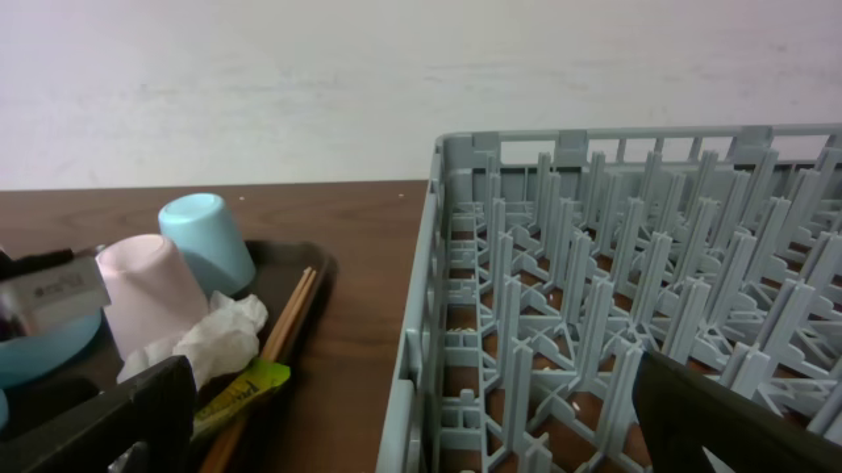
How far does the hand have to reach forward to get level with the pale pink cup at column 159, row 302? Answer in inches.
7.6 inches from the fingertips.
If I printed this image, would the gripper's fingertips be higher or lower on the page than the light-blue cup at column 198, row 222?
In the image, the gripper's fingertips appear lower than the light-blue cup at column 198, row 222.
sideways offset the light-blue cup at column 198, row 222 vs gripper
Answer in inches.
Roughly 7.5 inches to the left.
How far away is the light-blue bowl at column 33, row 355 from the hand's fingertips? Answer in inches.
approx 14.0 inches
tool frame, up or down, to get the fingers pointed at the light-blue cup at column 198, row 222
In the gripper frame, the vertical direction toward the light-blue cup at column 198, row 222 is down.
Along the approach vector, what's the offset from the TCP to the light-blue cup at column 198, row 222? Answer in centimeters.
Around 26.4 centimeters forward.
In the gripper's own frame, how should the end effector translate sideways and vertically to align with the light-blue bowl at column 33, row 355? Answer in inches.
The gripper should go 11.0 inches to the left and 5.4 inches down.
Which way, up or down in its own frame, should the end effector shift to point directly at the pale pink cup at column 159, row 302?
In the gripper's own frame, pointing straight at the pale pink cup at column 159, row 302 requires the gripper to move down.
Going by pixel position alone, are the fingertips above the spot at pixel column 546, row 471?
Yes.
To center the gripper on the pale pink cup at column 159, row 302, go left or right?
Left, no doubt.
